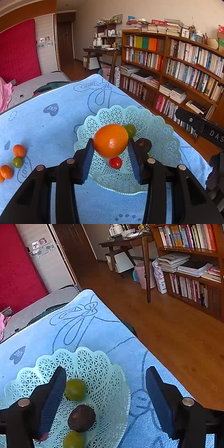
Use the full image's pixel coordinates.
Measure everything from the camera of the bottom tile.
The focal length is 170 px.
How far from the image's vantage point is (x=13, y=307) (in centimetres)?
273.7

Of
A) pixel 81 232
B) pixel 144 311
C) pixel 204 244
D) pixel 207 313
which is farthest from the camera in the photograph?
pixel 81 232

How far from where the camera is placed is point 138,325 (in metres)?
1.595

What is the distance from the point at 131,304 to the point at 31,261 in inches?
81.38

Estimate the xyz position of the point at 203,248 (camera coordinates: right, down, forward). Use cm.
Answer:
(75.6, -69.7, 105.2)

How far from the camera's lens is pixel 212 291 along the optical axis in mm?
1199

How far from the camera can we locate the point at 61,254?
302.1 cm

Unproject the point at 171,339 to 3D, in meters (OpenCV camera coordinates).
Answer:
(0.487, 0.032, 1.289)

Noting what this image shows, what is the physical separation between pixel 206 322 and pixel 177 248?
708 millimetres

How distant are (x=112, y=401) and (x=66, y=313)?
0.373m

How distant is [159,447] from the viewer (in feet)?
0.515

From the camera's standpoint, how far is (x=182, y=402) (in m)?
0.079

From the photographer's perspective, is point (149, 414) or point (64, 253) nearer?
point (149, 414)

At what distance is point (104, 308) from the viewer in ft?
1.451

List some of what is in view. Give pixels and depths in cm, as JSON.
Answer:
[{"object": "wooden floor", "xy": [201, 340], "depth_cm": 115.5}, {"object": "dark brown fruit", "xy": [81, 418], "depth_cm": 18.5}, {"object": "basket", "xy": [106, 367], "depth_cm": 22.7}]

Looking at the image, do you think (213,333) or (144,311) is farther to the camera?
(144,311)

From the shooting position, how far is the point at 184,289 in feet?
5.227

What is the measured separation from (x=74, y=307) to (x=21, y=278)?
276.4 cm
